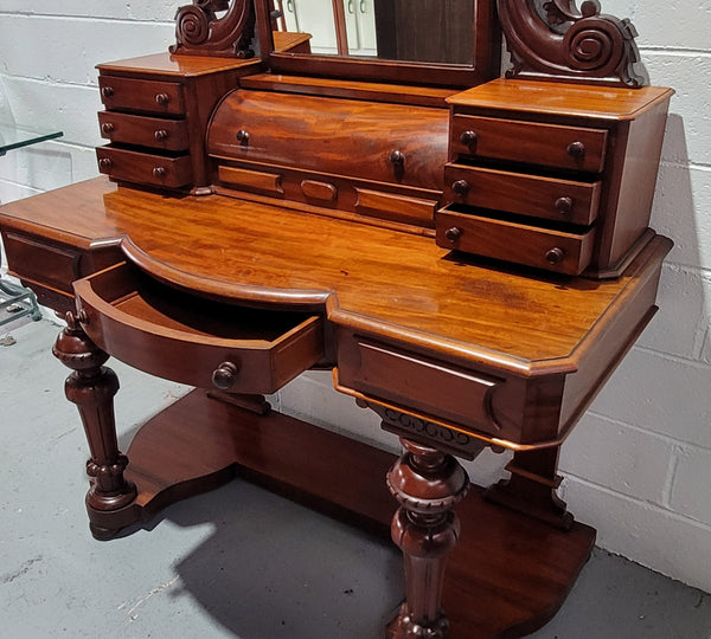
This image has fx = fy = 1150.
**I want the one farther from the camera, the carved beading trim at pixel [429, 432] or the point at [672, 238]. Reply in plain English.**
The point at [672, 238], I'd say.

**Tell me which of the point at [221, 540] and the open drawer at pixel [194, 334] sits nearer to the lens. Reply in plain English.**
The open drawer at pixel [194, 334] is the nearer one.

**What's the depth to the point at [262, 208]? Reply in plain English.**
2.77 m, roughly.

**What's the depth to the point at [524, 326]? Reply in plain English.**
Its depth is about 2.17 m.

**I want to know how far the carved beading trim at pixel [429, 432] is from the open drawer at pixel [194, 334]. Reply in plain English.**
My estimate is 0.54 m.

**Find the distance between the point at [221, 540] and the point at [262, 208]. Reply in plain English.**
~0.97 m

